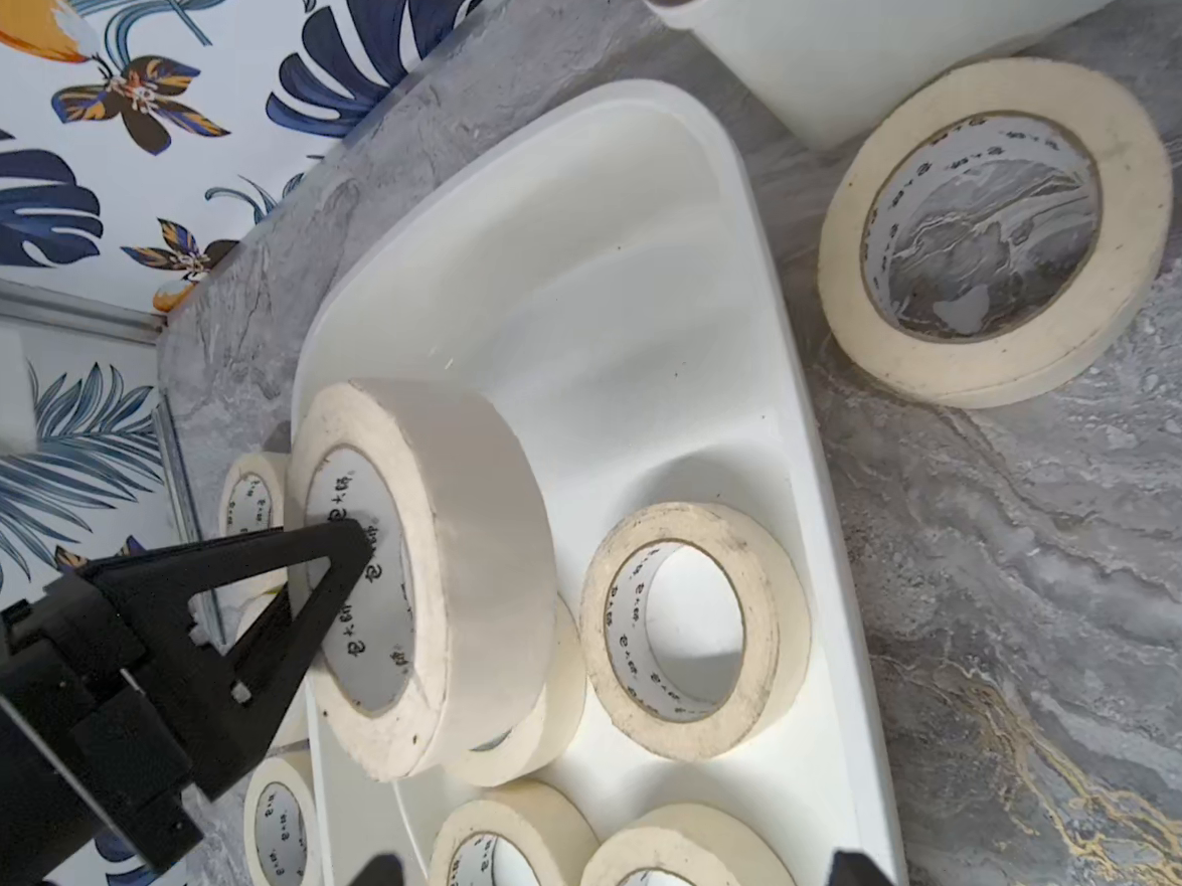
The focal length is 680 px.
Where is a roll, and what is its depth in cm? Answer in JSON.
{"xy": [1019, 149], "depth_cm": 26.7}
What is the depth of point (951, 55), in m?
0.27
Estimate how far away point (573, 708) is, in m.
0.39
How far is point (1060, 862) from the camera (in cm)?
26.1
